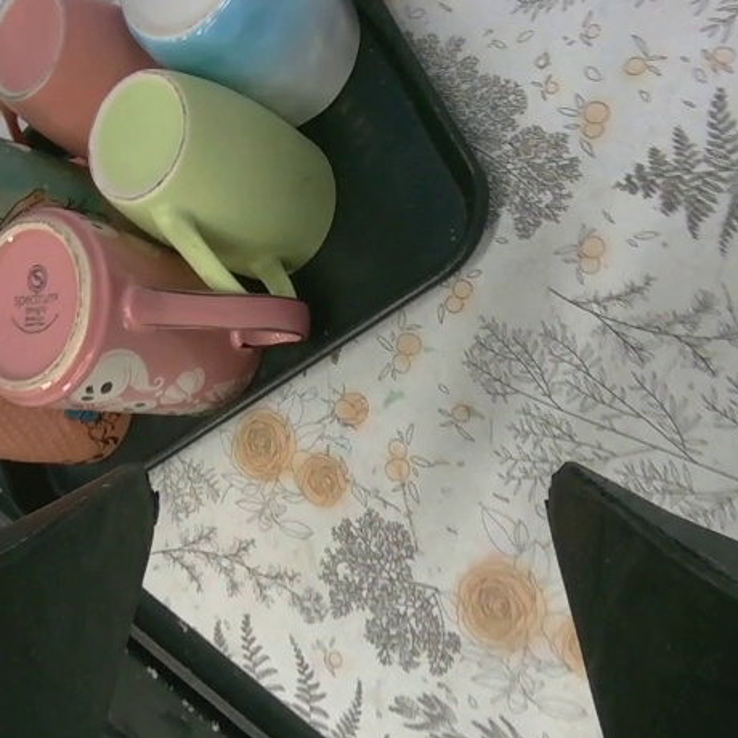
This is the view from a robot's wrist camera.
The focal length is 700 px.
[request] Which is nearer the gripper: the black tray at x=405, y=233, or the pink mug at x=64, y=52? Reply in plain English.
[reply] Among the black tray at x=405, y=233 and the pink mug at x=64, y=52, the end effector's fingertips are closer to the black tray.
